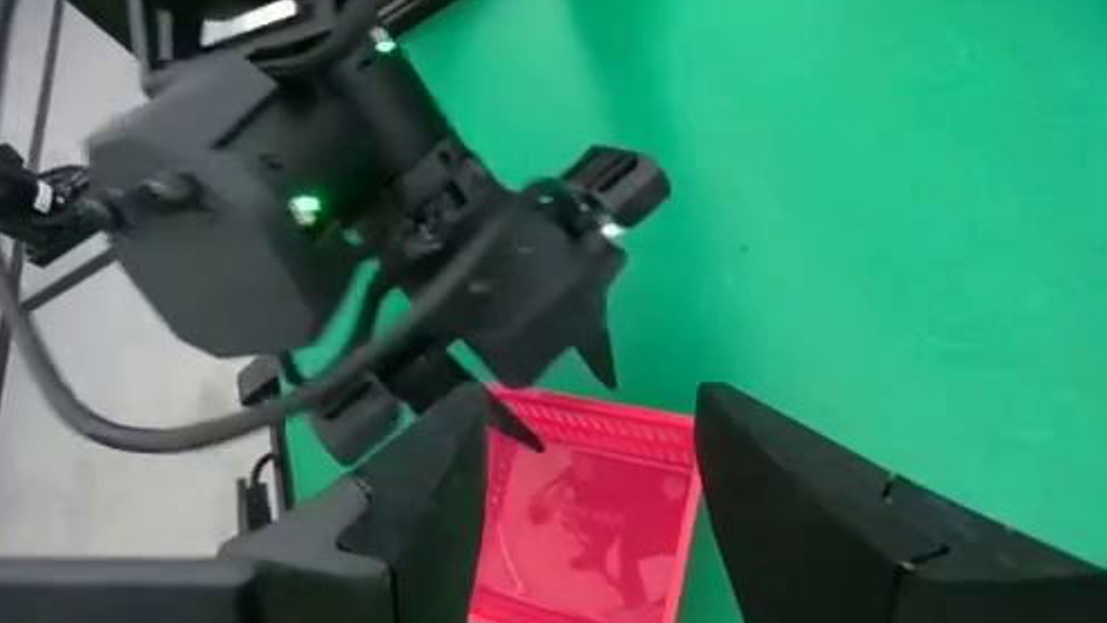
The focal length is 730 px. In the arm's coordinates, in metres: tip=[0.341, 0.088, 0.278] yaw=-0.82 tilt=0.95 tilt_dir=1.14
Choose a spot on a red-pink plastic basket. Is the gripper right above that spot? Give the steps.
Red-pink plastic basket: at (594, 503)
Spot straight below the gripper: (836, 589)
Offset right in the picture: about -0.113 m
Offset up in the picture: about 0.048 m
Picture right, in the arm's axes = (cos(yaw), sin(yaw)) = (cos(-0.82), sin(-0.82)) = (0.682, -0.731)
Picture up, in the arm's axes = (-sin(yaw), cos(yaw)) = (0.731, 0.682)
Move = offset right * picture right + offset up * picture up = -0.113 * (0.682, -0.731) + 0.048 * (0.731, 0.682) = (-0.042, 0.115) m
New position = tip + move = (0.341, 0.088) + (-0.042, 0.115) = (0.299, 0.203) m
Length of the move = sqrt((-0.042)^2 + 0.115^2) = 0.122 m
Lined up (within 0.02 m)? 0.122 >= 0.02, so no
